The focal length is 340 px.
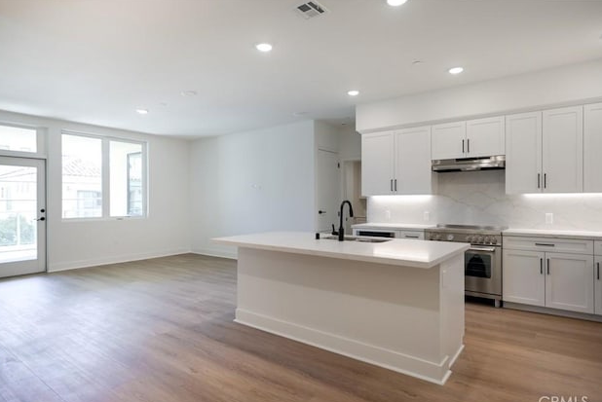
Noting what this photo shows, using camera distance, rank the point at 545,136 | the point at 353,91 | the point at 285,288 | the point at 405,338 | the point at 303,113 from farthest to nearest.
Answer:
the point at 303,113 → the point at 353,91 → the point at 545,136 → the point at 285,288 → the point at 405,338

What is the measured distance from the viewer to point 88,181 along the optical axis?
6.84 m

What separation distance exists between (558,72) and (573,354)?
2.88m

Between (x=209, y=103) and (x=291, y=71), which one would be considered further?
(x=209, y=103)

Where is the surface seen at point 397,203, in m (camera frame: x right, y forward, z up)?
(1.51, 5.33, -0.05)

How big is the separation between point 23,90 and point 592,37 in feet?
21.2

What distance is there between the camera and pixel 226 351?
2891 millimetres

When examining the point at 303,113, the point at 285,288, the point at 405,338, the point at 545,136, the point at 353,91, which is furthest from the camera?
the point at 303,113

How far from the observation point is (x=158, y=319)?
12.1ft

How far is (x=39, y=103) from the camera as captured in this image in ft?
17.0

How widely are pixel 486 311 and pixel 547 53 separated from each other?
280 centimetres

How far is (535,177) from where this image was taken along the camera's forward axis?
13.0 feet

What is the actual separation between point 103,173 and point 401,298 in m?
6.73

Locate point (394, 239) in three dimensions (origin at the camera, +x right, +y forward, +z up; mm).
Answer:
(879, 3221, -368)

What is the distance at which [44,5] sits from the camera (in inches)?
103

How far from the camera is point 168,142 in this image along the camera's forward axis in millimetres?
8089

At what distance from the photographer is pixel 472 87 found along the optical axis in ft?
13.9

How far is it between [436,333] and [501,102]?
3015mm

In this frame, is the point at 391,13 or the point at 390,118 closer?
the point at 391,13

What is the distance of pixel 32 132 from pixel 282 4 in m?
5.85

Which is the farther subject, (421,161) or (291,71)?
(421,161)

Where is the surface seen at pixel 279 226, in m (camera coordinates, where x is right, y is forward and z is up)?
(-0.43, 6.80, -0.50)

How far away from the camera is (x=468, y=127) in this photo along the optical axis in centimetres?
436
